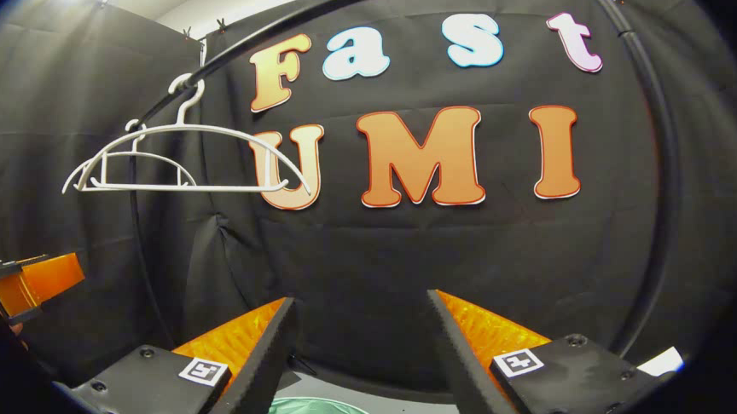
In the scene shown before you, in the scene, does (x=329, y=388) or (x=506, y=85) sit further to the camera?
(x=329, y=388)

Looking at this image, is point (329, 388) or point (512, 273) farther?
point (329, 388)

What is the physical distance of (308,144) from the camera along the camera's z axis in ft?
2.950

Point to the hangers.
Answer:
(188, 159)

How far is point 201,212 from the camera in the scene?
105.4 centimetres

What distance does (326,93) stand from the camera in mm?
855

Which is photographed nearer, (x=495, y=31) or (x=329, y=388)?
(x=495, y=31)

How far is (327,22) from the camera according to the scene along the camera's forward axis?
834 millimetres

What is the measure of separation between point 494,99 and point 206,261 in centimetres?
132.5

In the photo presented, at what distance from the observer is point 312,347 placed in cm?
111.7

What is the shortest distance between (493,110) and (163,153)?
1251 mm

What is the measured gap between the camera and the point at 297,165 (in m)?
0.932

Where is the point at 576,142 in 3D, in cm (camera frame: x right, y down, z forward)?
(65.1, -20.4, 64.5)

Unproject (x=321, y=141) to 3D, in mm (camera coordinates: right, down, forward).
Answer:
(-159, -248, 884)

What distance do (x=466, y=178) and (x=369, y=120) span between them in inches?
14.11

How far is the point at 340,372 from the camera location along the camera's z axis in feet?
3.613

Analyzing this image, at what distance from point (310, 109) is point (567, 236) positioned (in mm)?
992

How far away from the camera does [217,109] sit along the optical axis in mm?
1013
